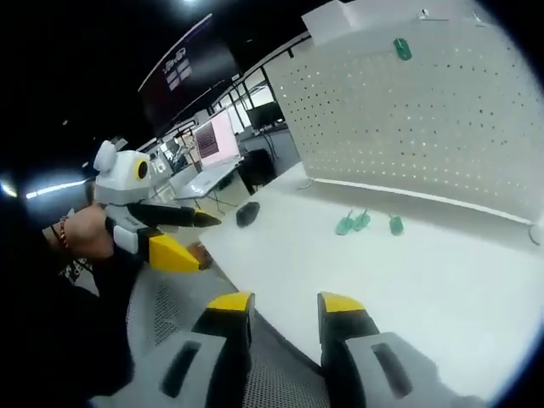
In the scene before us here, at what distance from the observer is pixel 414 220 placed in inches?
11.08

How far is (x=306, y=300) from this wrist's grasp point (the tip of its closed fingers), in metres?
0.147

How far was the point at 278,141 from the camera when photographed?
2.540 m

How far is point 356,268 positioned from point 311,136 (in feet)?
1.167

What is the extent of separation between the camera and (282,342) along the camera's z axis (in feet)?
0.653

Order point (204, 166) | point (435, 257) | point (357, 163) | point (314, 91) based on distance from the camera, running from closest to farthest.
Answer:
point (435, 257) < point (314, 91) < point (357, 163) < point (204, 166)

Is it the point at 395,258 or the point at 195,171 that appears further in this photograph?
the point at 195,171

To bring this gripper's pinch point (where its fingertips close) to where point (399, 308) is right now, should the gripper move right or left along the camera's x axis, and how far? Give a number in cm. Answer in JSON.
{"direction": "right", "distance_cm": 14.0}

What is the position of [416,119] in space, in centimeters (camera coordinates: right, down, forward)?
(24.5, -16.5, 23.4)

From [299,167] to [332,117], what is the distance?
349mm

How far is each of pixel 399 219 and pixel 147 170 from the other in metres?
0.413

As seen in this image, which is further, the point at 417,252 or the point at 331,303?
the point at 417,252

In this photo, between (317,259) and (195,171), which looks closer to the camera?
(317,259)

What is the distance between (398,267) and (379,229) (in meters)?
0.095

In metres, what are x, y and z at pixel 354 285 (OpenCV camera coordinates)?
(0.105, 0.114, 0.238)

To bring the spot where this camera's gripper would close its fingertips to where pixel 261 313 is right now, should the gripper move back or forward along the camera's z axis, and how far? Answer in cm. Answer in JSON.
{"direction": "forward", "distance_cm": 12.4}

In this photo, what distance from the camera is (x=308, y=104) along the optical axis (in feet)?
1.294

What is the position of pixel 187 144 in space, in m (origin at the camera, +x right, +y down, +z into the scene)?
(-2.662, -1.764, 4.233)

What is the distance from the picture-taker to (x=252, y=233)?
1.487 feet

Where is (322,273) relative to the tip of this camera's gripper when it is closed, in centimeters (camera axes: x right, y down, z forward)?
(5.2, 5.1, 15.1)

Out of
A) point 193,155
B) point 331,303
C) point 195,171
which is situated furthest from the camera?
point 193,155

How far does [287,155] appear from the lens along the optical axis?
103.89 inches

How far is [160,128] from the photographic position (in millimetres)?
684

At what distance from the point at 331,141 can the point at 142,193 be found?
417 mm

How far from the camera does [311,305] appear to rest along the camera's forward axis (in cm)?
23.7

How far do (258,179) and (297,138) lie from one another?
8.151ft

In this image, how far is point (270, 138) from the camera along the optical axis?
2.535 metres
